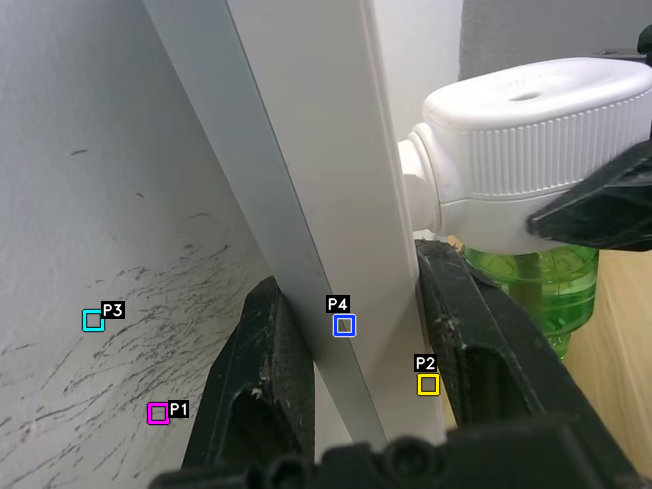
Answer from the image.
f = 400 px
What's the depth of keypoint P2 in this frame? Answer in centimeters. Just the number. 9.5
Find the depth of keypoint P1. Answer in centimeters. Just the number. 9.9
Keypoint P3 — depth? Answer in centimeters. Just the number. 8.0
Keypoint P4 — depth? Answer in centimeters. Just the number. 7.9
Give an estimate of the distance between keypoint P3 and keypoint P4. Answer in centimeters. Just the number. 5.0
